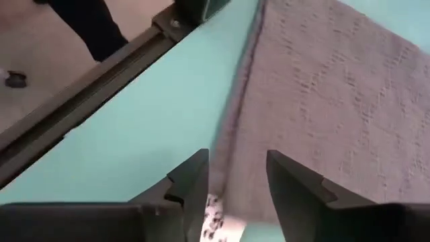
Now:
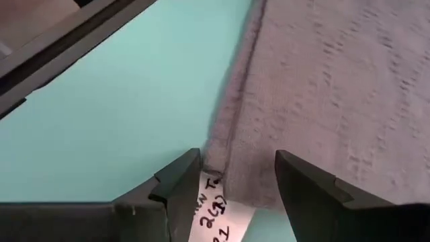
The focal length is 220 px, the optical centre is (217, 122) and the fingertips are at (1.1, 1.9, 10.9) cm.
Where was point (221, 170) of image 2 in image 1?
[220, 190]
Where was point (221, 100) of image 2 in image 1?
[218, 133]
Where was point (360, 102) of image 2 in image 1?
[330, 132]
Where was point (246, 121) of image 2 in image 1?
[240, 151]
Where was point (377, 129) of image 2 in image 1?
[343, 154]
